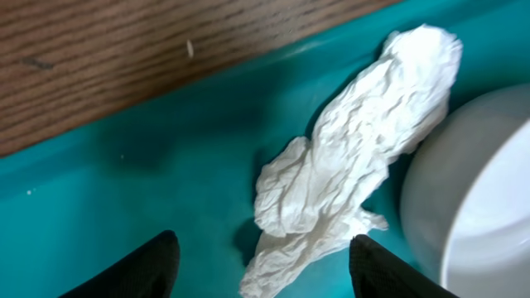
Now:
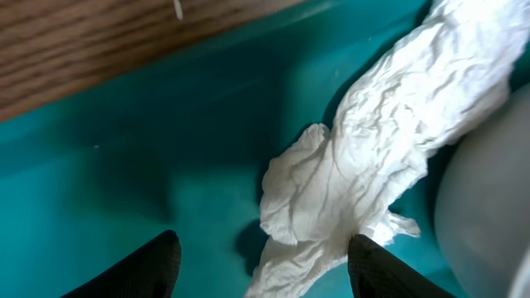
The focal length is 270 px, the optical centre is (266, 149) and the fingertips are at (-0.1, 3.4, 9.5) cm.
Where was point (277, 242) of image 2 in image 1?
[269, 235]
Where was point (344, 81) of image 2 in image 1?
[321, 103]
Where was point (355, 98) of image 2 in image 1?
[328, 116]
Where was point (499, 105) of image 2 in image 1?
[440, 121]
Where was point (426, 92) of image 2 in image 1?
[382, 111]
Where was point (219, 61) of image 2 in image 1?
[222, 89]
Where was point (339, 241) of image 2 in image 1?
[320, 233]
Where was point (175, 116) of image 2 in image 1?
[186, 131]
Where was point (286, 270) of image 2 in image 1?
[277, 258]
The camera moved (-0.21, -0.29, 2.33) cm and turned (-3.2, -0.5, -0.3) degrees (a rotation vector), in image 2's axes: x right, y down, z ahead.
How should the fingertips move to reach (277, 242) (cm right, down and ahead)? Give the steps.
In image 1: (269, 235)
Lens distortion: small
Corrected for the turn = (269, 235) rotated by (3.2, 0.5, 0.3) degrees = (271, 219)
Disparity in y = 219 − 242 = -23 px
Pixels from centre = 219 − 149 = 70 px
Depth = (focal length × move down − pixels from centre × move ahead) / disparity = (270 × (-0.29) − 70 × 2.33) / (-23) = (-78.3 − 163.1) / (-23) = -241.4 / (-23) = 10.5 cm
Right of the camera = (x − centre x) × depth / focal length = (277 − 266) × 10.5 / 270 = 0.4 cm
Down from the camera = (y − centre y) × depth / focal length = (242 − 149) × 10.5 / 270 = 3.6 cm
From the fingertips = (right, down, depth) − fingertips = (0.4, 3.6, 10.5) − (-0.1, 3.4, 9.5) = (0.5, 0.2, 1.0) cm
Is that point where the fingertips would close? maybe
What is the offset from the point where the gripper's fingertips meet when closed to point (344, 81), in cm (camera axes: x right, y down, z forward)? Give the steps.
In image 1: (321, 103)
Lens distortion: small
Corrected for the turn = (321, 103) rotated by (3.2, 0.5, 0.3) degrees = (324, 88)
Disparity in x = 324 − 344 = -20 px
Pixels from centre = 324 − 266 = 58 px
Depth = (focal length × move right − pixels from centre × move ahead) / disparity = (270 × (-0.21) − 58 × 2.33) / (-20) = (-56.7 − 135.14) / (-20) = -191.84 / (-20) = 9.6 cm
Right of the camera = (x − centre x) × depth / focal length = (344 − 266) × 9.6 / 270 = 2.8 cm
Down from the camera = (y − centre y) × depth / focal length = (81 − 149) × 9.6 / 270 = -2.4 cm
From the fingertips = (right, down, depth) − fingertips = (2.8, -2.4, 9.6) − (-0.1, 3.4, 9.5) = (2.9, -5.8, 0.1) cm
Is that point where the fingertips would close? no
